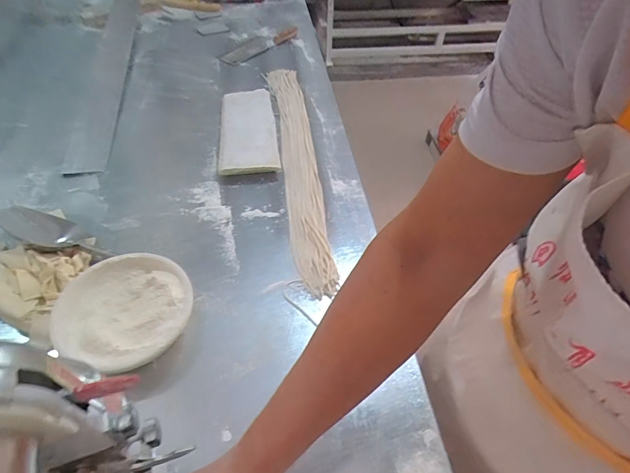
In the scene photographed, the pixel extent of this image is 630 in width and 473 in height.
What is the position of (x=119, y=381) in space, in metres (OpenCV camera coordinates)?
(-0.132, 0.098, 0.265)

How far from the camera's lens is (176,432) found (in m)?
0.520

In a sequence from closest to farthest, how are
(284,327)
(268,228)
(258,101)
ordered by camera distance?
(284,327) → (268,228) → (258,101)

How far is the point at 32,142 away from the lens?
3.252 ft

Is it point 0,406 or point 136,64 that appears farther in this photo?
point 136,64

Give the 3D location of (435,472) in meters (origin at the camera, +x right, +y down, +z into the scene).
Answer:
(0.157, 0.307, 0.512)

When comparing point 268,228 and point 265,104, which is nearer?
point 268,228

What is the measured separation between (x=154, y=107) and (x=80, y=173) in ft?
0.911

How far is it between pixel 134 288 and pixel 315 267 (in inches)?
11.97

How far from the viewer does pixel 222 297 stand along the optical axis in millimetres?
680

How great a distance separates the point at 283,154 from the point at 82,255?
46.3 cm

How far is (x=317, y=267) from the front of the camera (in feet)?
2.322

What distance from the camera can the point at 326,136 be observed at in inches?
40.11

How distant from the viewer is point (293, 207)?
0.820 metres

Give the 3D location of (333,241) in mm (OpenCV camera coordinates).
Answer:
(36, 11, 779)

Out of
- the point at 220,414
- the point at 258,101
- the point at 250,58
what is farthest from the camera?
the point at 250,58

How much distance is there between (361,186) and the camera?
0.895 m

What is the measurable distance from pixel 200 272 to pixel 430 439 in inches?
17.83

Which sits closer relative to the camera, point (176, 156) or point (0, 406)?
point (0, 406)

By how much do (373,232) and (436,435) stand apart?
15.24 inches

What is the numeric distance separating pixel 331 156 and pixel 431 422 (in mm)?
633

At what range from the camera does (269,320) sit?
0.655 metres

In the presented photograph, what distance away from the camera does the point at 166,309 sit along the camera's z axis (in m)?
0.590
